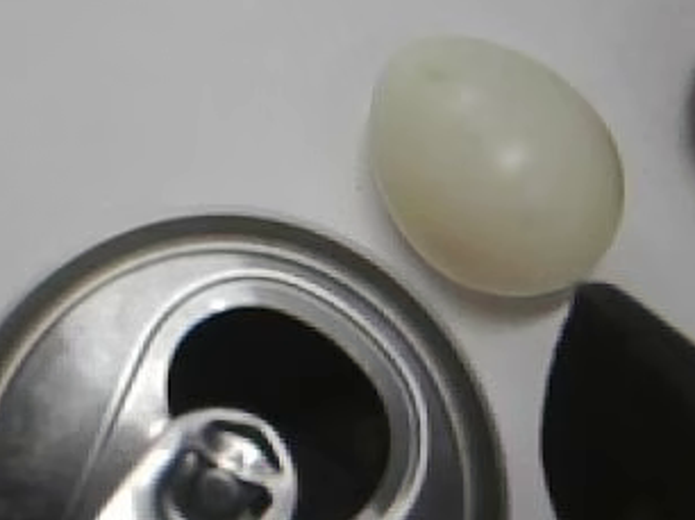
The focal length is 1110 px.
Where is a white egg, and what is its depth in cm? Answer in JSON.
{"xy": [498, 162], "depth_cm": 21.1}
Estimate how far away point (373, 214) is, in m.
0.250
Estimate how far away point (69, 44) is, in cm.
26.7
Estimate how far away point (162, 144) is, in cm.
25.8
